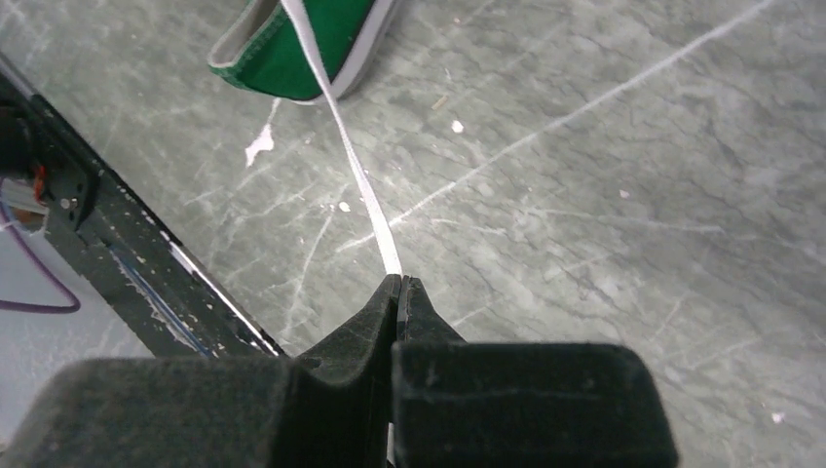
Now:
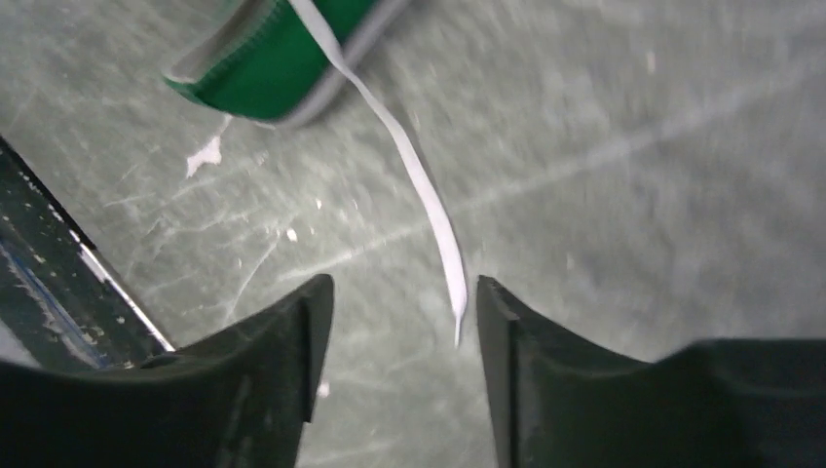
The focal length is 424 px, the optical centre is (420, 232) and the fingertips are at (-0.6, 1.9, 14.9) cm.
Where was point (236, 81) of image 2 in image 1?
[270, 61]
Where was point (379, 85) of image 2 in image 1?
[407, 47]
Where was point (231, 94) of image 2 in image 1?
[268, 74]
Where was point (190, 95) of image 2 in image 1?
[232, 78]
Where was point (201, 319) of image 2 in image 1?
[274, 297]
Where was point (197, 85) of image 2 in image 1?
[235, 67]
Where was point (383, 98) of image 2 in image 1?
[412, 59]
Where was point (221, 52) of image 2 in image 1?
[254, 35]
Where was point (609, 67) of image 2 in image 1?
out of view
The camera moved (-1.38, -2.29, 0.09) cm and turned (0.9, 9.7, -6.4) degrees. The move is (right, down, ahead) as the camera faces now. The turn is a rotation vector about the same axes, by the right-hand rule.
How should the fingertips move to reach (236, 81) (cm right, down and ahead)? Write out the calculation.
Same point in image 1: (270, 61)
Lens distortion: small
Corrected for the turn = (270, 61) rotated by (-0.9, -9.7, 6.4) degrees = (207, 35)
Parallax in y = 35 - 81 = -46 px
Pixels from centre = 35 - 232 = -197 px
Depth = (focal length * move down - pixels from centre * move ahead) / parallax = (424 * (-2.29) - (-197) * 0.09) / (-46) = (-970.96 - (-17.73)) / (-46) = -953.23 / (-46) = 20.7 cm
Right of the camera = (x - centre x) * depth / focal length = (236 - 420) * 20.7 / 424 = -9.0 cm
Down from the camera = (y - centre y) * depth / focal length = (81 - 232) * 20.7 / 424 = -7.4 cm
Offset = (right, down, depth) - fingertips = (-9.0, -7.4, 20.7) - (-0.6, 1.9, 14.9) = (-8.4, -9.3, 5.8) cm
Would the fingertips close on that exact spot? no
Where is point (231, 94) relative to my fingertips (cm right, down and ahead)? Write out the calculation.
Same point in image 1: (268, 74)
Lens distortion: small
Corrected for the turn = (268, 74) rotated by (-0.9, -9.7, 6.4) degrees = (203, 49)
Parallax in y = 49 - 94 = -45 px
Pixels from centre = 49 - 232 = -183 px
Depth = (focal length * move down - pixels from centre * move ahead) / parallax = (424 * (-2.29) - (-183) * 0.09) / (-45) = (-970.96 - (-16.47)) / (-45) = -954.49 / (-45) = 21.2 cm
Right of the camera ≈ -9.6 cm
Down from the camera ≈ -7.0 cm
Offset = (right, down, depth) - fingertips = (-9.6, -7.0, 21.2) - (-0.6, 1.9, 14.9) = (-9.0, -8.9, 6.3) cm
Would the fingertips close on that exact spot? no
